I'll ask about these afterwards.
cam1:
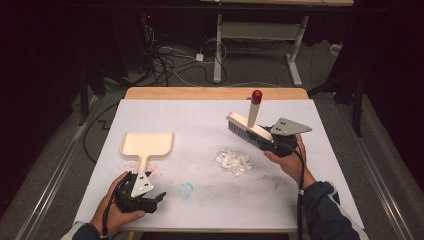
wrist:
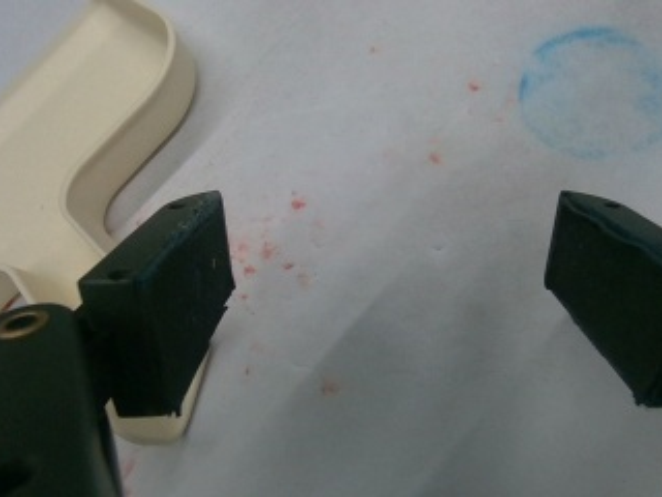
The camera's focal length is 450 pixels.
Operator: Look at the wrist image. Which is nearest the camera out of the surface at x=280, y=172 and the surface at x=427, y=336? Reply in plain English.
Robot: The surface at x=427, y=336 is closer to the camera.
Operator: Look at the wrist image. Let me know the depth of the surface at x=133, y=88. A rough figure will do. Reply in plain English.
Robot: Roughly 8 inches from the viewpoint.
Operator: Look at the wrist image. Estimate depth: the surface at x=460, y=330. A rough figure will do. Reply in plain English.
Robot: 5 inches.
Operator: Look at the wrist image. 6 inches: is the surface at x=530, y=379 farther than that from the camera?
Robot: No
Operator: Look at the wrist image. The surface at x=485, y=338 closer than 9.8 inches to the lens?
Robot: Yes
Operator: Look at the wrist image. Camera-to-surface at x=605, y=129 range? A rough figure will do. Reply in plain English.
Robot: 5 inches, roughly.
